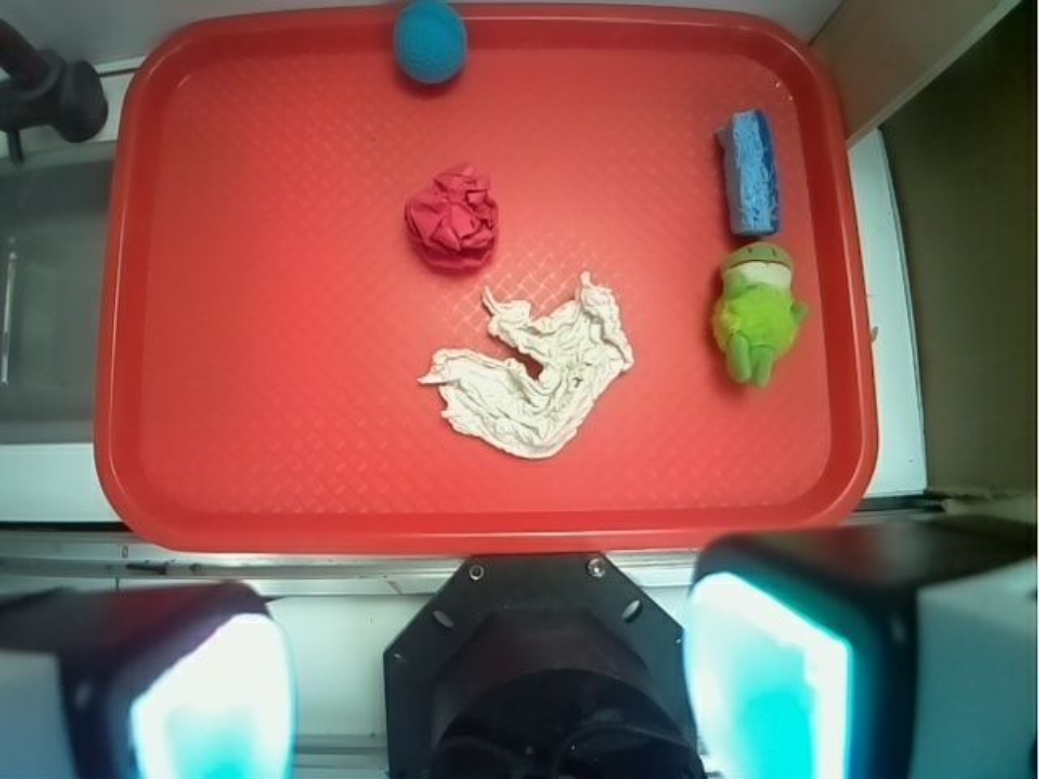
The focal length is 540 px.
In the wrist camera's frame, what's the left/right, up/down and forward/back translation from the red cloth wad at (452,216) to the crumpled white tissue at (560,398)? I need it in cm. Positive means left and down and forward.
-6.1, 10.1, 1.1
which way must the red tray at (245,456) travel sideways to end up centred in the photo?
right
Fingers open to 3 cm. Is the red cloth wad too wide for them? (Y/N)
Y
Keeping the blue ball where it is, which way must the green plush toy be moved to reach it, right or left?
left
